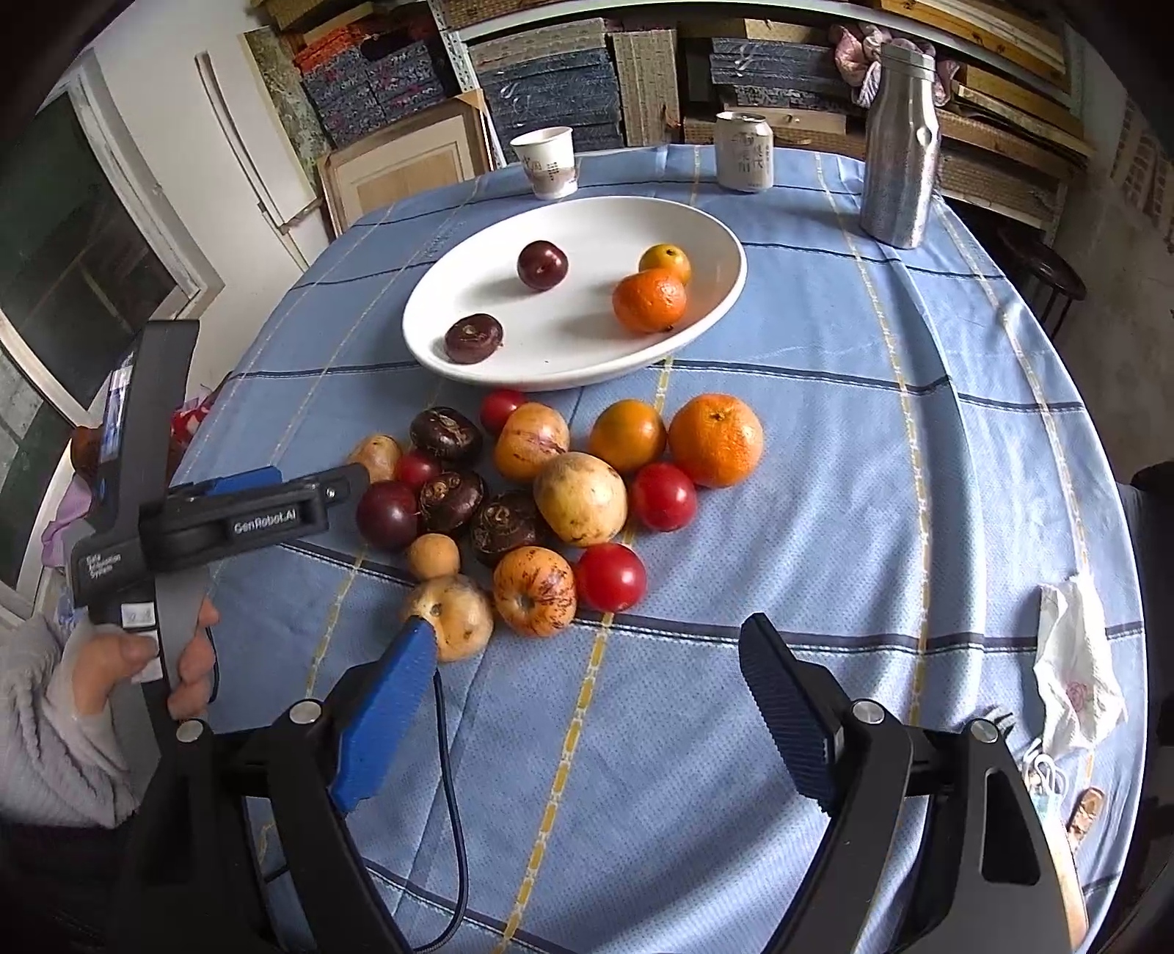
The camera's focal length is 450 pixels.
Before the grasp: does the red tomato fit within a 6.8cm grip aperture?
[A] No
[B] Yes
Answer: B
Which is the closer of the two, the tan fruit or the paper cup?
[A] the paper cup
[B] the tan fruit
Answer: B
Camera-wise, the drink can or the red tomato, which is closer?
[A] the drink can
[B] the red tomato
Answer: B
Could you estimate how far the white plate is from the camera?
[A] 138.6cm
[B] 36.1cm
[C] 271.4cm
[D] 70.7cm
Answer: B
